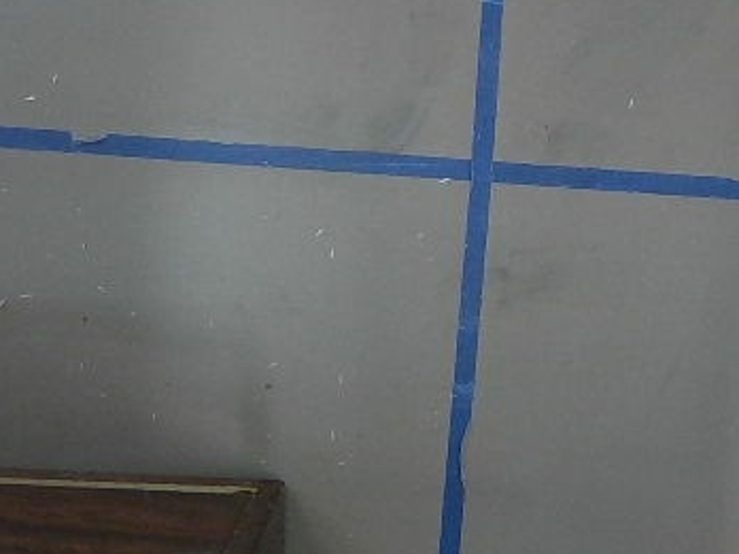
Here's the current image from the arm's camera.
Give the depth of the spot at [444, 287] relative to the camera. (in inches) The spot at [444, 287] sits about 18.2 in away.
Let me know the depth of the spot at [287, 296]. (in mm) I'd say 467 mm.
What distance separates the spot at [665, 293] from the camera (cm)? I'd estimate 45.4 cm.
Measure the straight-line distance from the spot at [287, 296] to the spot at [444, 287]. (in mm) Straight line: 74 mm.
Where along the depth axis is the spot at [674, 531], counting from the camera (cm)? It's about 47.3 cm away.
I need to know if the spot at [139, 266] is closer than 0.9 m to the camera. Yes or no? yes
